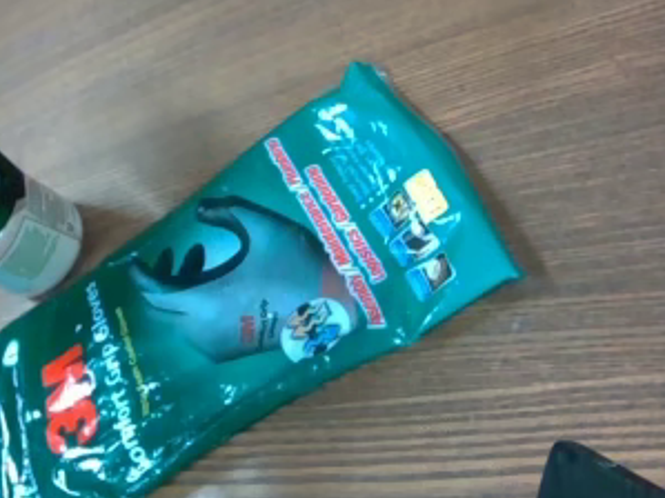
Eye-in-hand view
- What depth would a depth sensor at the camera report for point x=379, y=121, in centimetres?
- The camera is 33.9 cm from point x=379, y=121.
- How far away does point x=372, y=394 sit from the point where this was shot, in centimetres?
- Roughly 31.0 cm from the viewpoint.
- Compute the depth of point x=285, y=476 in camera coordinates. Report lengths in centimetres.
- I'd say 31.1 cm.
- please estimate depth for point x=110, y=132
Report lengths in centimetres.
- About 44.8 cm.
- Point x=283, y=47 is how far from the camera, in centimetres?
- Roughly 40.7 cm from the viewpoint.
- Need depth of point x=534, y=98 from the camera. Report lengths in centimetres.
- Around 32.9 cm.
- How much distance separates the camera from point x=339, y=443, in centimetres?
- Approximately 30.7 cm.
